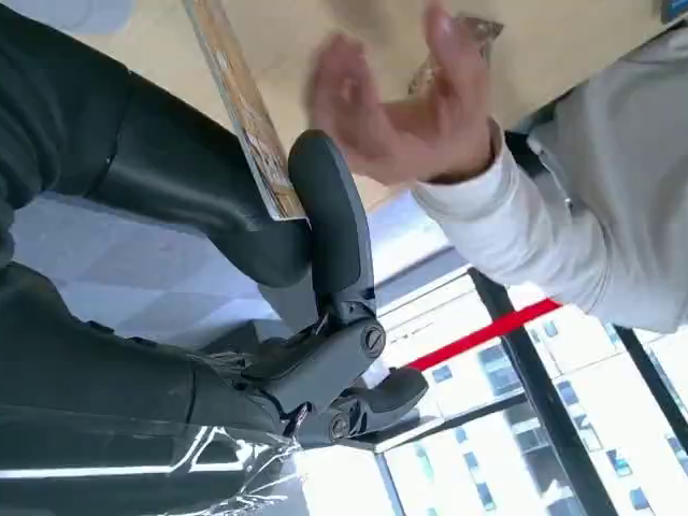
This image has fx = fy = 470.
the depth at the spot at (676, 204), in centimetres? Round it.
67
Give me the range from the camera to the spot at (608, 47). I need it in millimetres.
484
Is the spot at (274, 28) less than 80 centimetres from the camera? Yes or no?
yes
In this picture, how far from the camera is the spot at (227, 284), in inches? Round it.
108
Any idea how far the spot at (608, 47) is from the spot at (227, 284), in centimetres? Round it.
247
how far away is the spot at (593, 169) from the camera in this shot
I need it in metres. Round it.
0.74
